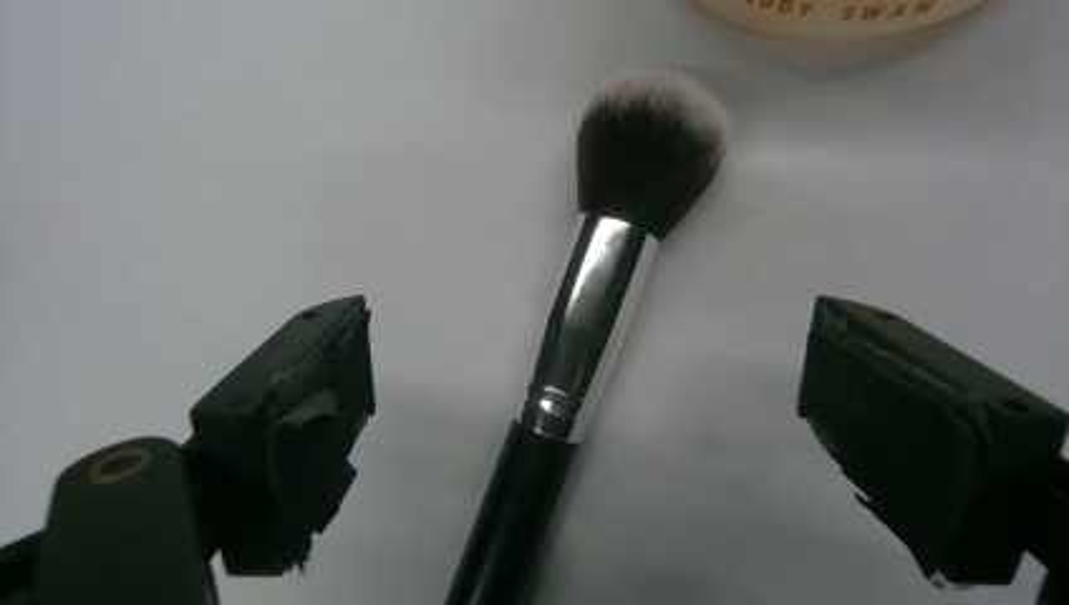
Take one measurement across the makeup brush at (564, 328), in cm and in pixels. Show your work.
Actual span ~ 11.7 cm
Opposite edges: (466, 543), (681, 76)
Apparent span = sqrt((681 - 466)**2 + (543 - 76)**2) = 514 px
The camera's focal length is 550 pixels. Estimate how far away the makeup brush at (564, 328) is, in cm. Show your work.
Distance = focal length * actual span / apparent span = 550 * 11.7 / 514 = 12.5 cm
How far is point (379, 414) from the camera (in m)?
0.152
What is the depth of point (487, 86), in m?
0.157
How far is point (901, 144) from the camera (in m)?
0.129
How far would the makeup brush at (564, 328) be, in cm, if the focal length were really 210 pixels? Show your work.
Distance = focal length * actual span / apparent span = 210 * 11.7 / 514 = 4.8 cm
